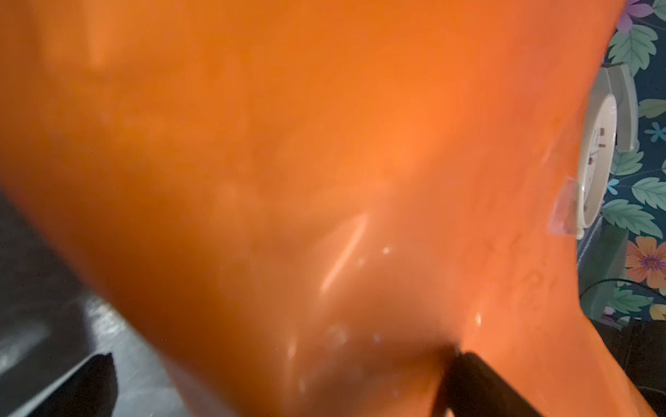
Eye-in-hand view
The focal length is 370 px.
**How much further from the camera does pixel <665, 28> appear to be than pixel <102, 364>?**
42.3 centimeters.

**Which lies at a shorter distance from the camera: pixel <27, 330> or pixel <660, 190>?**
Pixel <27, 330>.

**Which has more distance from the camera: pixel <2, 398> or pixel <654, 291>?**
Pixel <654, 291>.

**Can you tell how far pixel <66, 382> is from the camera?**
7.9 centimeters.

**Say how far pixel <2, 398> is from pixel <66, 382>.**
1.8 centimeters.

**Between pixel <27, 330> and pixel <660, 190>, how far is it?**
77.9 centimeters.

